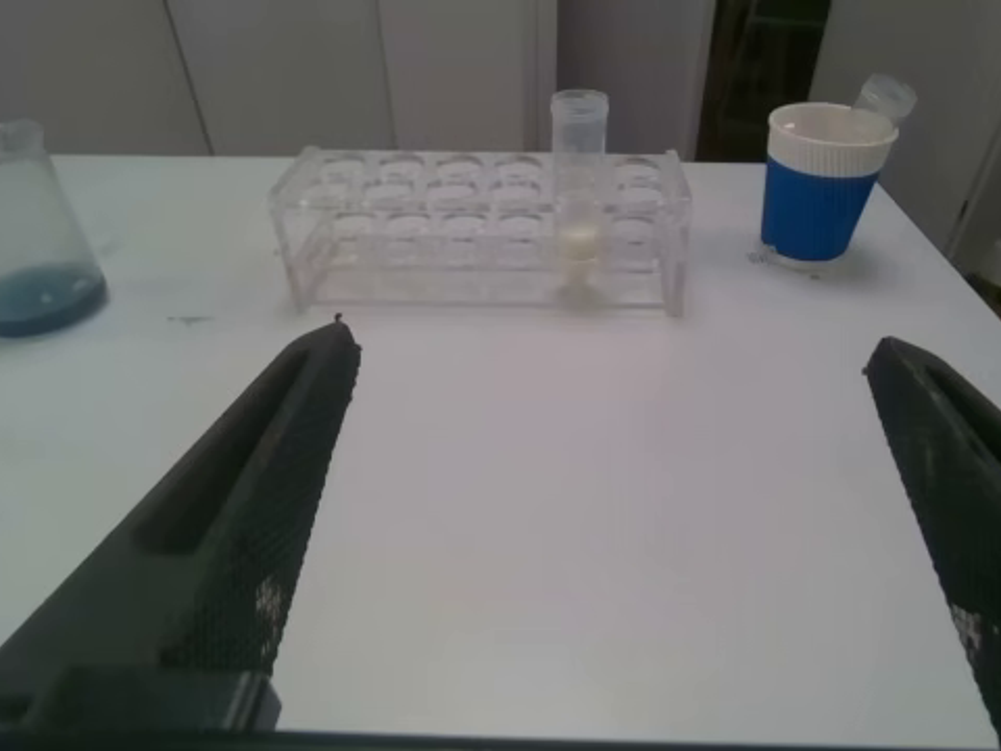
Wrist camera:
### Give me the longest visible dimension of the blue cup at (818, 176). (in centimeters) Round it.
It measures roughly 10 cm.

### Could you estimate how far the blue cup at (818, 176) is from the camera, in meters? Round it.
Depth: 0.41 m.

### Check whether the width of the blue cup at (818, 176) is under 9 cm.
Yes.

